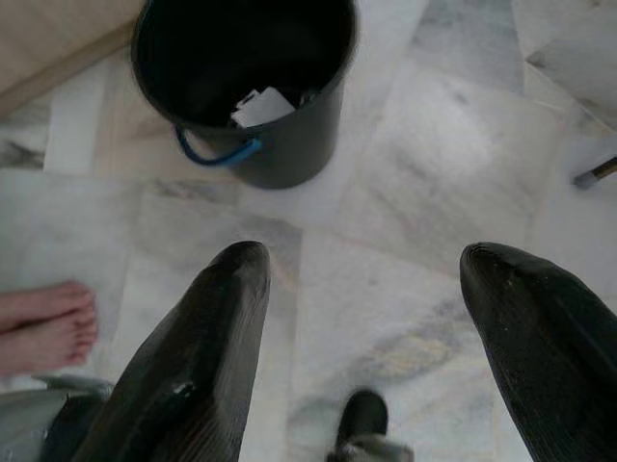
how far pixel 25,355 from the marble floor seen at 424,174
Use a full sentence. The distance of pixel 25,355 from the marble floor seen at 424,174 is about 769 millimeters.
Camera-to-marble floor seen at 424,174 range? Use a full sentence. In this image, the depth of the marble floor seen at 424,174 is roughly 713 millimeters.
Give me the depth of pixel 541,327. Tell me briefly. Looking through the camera, pixel 541,327 is about 67 millimeters away.
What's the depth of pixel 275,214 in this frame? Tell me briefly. The z-distance from the camera to pixel 275,214 is 727 millimeters.
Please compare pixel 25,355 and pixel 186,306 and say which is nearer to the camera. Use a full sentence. Comparing pixel 25,355 and pixel 186,306, the smaller distance from the camera belongs to pixel 186,306.
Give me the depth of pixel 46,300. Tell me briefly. The distance from the camera to pixel 46,300 is 694 millimeters.
